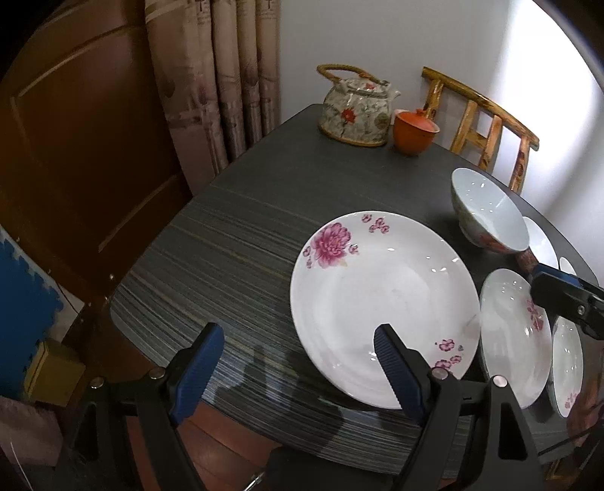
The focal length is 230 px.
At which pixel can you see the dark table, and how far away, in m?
(245, 234), 0.240 m

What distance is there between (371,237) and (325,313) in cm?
9.5

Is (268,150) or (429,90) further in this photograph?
(429,90)

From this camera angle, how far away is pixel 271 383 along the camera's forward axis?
164mm

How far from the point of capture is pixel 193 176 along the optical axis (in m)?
0.751

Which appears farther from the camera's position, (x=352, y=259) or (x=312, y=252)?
(x=352, y=259)

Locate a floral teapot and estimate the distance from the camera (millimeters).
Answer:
(355, 110), 309 millimeters

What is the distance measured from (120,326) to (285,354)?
6.54 inches

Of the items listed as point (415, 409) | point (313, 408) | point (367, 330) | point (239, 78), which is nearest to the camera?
point (415, 409)

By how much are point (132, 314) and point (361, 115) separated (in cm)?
41.3

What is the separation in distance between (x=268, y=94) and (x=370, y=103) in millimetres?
549

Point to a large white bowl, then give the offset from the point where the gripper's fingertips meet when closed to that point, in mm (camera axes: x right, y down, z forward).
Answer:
(490, 211), offset (299, -111, 130)

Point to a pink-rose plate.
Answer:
(513, 335)

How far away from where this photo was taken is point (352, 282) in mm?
210

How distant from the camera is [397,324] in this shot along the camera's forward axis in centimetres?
19.1

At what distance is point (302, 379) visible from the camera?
0.167 m

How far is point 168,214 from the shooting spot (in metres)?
0.818

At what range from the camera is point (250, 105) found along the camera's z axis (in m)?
0.653

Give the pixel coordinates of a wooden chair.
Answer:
[494,136]

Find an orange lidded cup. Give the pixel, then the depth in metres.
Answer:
(413, 130), 0.308 metres

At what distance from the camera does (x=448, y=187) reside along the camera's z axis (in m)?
0.323

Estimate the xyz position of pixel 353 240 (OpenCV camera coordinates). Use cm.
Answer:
(5.6, -2.0, 22.6)

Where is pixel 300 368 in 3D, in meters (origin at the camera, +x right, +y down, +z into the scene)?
(0.002, 0.086, 0.172)
